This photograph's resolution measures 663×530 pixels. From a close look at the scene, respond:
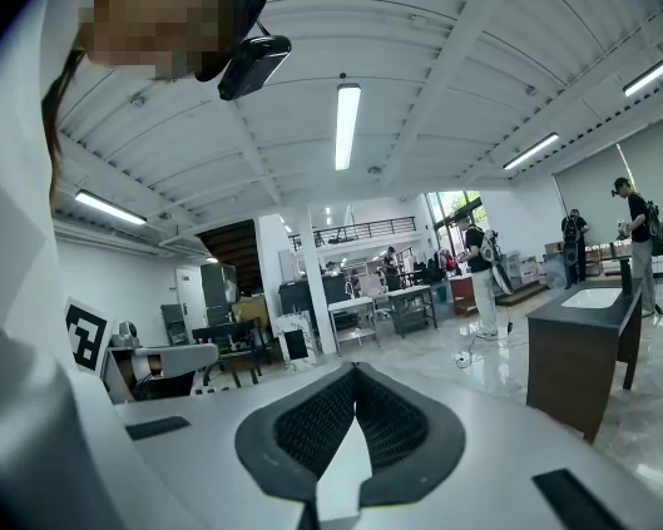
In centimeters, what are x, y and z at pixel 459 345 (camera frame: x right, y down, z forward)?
(166.9, 107.1, 202.6)

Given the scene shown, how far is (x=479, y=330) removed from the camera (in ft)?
7.37

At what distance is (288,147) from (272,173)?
0.50 m

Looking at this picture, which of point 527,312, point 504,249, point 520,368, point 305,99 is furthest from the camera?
point 504,249

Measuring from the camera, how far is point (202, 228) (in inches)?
133.24

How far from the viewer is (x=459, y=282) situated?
10.151 ft

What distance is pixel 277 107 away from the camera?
158.4cm

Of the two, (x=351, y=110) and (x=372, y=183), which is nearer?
(x=351, y=110)

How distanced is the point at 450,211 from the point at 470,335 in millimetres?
3739

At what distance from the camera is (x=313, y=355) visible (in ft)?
8.69

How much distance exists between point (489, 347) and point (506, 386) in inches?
33.17

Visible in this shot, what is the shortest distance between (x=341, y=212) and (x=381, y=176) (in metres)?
1.87

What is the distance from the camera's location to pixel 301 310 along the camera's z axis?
11.033ft

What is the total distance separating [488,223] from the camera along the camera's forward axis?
4256 mm

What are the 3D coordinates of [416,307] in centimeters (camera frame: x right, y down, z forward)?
(157.6, 79.8, 322.0)

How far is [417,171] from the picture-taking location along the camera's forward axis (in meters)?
3.20

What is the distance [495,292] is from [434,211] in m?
2.73

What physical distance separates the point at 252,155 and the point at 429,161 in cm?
286.4

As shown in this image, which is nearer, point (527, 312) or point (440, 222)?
point (527, 312)

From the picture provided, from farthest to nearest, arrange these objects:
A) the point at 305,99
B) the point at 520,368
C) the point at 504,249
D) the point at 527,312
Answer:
the point at 504,249
the point at 527,312
the point at 305,99
the point at 520,368

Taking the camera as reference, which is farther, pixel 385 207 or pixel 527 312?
pixel 385 207

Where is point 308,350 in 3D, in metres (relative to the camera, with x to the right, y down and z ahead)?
(-0.353, 1.257, 2.649)

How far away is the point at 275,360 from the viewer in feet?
10.52
